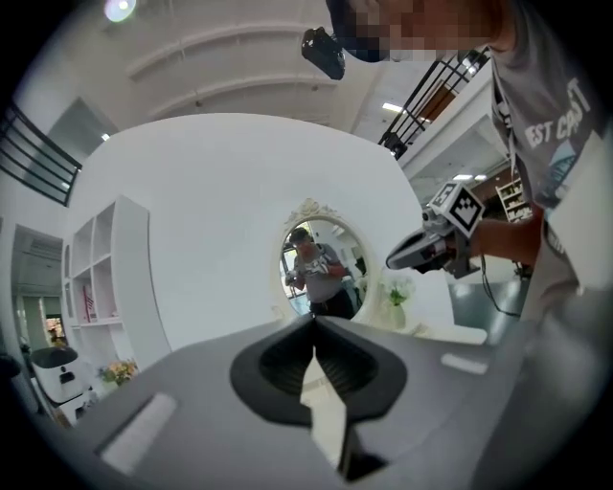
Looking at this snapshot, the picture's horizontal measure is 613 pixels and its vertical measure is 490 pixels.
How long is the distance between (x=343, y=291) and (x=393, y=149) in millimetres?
3976

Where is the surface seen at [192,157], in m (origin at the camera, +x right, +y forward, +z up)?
(-0.809, 0.743, 0.615)

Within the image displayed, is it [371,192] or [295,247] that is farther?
[371,192]

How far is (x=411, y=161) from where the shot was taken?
2601 mm

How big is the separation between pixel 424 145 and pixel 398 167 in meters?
2.36

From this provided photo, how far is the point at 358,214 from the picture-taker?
814mm

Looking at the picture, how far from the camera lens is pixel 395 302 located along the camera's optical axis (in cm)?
63.1

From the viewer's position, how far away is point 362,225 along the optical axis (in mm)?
800

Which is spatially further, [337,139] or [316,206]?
[337,139]

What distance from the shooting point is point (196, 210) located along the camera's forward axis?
0.68 meters

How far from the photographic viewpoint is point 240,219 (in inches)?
27.48

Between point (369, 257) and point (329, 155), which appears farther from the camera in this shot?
point (329, 155)

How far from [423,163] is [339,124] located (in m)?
3.24

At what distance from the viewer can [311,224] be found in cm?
76.2

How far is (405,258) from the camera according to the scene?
8.84 inches

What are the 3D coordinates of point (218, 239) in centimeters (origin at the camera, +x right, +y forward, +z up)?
(-46.0, 66.9, 3.2)

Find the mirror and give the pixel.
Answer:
[321, 266]

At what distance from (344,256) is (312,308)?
324 mm
